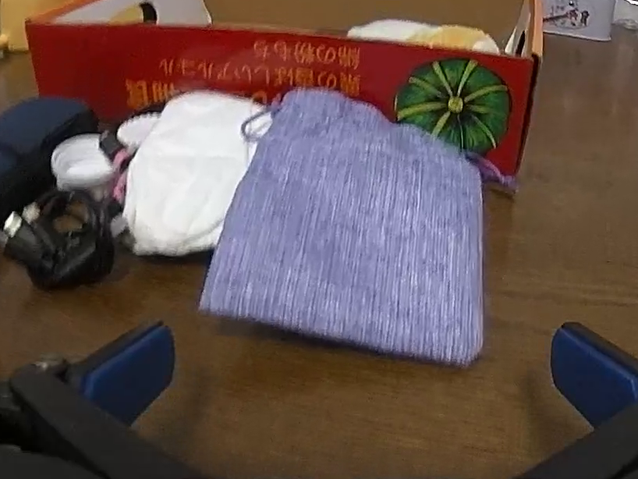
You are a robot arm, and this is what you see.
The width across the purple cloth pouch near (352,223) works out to 0.10 m.
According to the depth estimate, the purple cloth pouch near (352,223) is 0.22 m from the camera.
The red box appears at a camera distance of 0.29 m.
